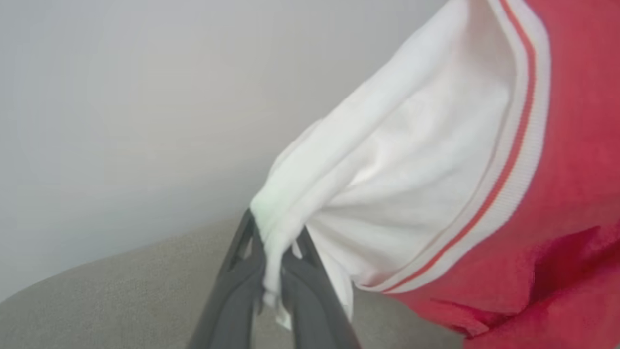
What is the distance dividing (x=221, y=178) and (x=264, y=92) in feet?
0.64

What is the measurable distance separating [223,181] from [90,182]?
21.9cm

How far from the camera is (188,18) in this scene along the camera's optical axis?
0.38 meters

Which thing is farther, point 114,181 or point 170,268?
point 114,181

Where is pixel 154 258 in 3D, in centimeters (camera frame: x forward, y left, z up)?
(41.7, 20.0, -10.9)

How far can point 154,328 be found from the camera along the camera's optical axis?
1.171 feet

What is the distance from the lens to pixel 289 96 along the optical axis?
52.0 cm

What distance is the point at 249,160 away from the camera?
595 millimetres

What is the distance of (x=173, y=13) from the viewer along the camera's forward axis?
37.4 centimetres

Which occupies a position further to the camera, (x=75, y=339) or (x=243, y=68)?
(x=243, y=68)

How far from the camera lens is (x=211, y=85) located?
46.4 cm

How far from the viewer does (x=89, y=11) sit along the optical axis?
34.3 cm

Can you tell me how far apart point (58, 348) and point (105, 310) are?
2.29 inches

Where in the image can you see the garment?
(591, 128)

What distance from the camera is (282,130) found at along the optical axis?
0.57 metres

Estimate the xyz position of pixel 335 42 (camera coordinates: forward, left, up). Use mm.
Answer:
(471, -36, 188)

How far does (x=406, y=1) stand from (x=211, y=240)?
0.42 metres
